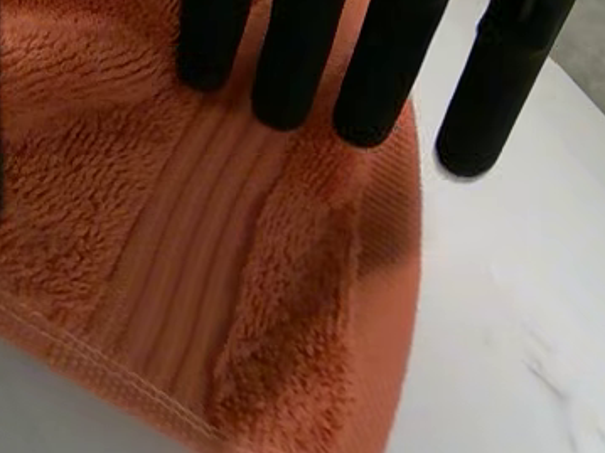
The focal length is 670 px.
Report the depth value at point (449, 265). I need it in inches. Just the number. 8.7
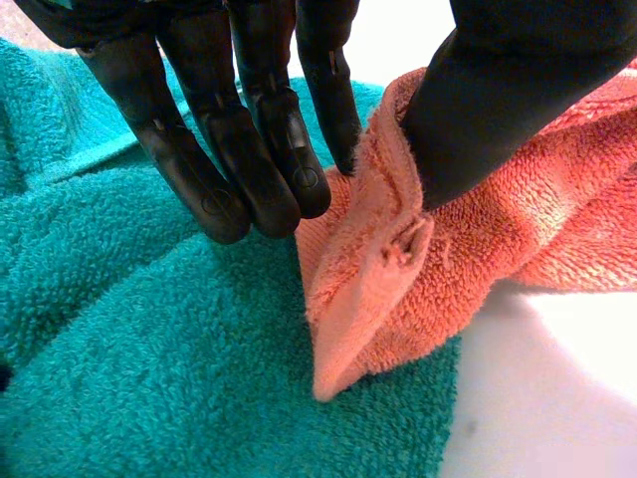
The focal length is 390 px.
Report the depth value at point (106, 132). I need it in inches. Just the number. 6.9
